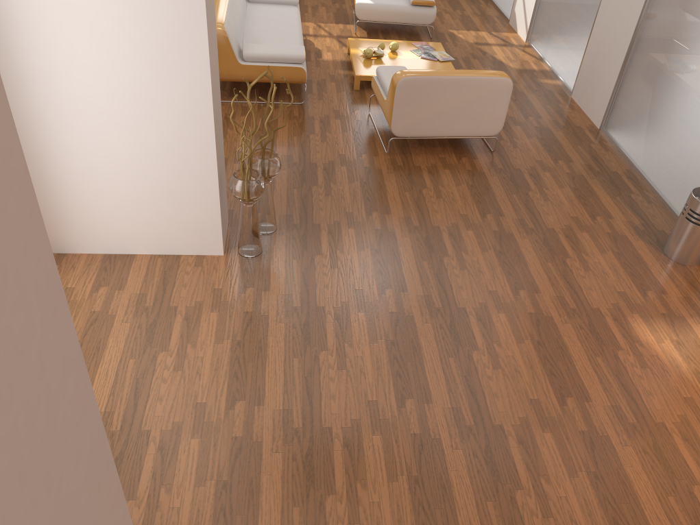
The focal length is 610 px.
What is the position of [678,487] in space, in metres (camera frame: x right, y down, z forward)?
(1.43, 0.98, 2.65)

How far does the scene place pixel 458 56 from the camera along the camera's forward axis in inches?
262

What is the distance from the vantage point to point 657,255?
4.00m

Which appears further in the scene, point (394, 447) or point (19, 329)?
point (394, 447)

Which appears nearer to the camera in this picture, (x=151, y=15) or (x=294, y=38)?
(x=151, y=15)

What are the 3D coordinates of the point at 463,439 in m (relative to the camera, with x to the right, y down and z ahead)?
(0.51, 0.80, 2.76)

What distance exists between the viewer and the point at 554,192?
4533 millimetres

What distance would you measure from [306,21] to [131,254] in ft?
15.2

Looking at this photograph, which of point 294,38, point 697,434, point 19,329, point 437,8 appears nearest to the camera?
point 19,329

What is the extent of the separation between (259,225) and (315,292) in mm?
651

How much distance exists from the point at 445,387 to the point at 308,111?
313cm

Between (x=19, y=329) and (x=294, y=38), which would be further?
(x=294, y=38)

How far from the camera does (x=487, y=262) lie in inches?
150

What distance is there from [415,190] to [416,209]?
0.82ft

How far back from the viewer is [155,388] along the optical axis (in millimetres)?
2858

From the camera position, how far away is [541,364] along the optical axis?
3.16 meters

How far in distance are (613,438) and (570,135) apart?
3.23 metres

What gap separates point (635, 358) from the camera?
324cm

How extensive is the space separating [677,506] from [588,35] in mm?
4540

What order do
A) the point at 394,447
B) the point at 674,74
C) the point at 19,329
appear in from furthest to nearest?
the point at 674,74
the point at 394,447
the point at 19,329

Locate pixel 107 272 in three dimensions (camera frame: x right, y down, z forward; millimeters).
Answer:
(-1386, 57, 3473)

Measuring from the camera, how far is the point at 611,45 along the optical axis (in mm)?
5256

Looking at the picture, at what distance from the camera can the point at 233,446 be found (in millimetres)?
2647
